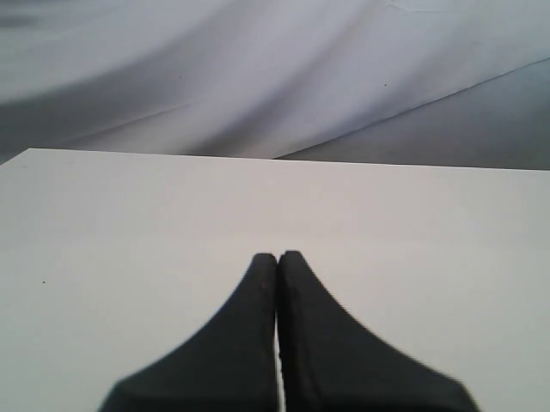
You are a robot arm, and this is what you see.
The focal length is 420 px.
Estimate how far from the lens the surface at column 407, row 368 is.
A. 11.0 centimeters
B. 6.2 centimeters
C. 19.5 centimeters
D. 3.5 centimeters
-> B
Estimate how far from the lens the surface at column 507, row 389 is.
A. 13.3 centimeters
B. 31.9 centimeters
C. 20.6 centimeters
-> B
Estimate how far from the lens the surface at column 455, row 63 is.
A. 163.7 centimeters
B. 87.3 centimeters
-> B
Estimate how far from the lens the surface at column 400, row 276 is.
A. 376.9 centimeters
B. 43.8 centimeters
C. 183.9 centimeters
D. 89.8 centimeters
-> B
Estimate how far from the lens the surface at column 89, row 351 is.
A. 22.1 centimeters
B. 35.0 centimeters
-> B
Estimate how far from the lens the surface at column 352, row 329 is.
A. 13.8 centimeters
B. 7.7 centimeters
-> B
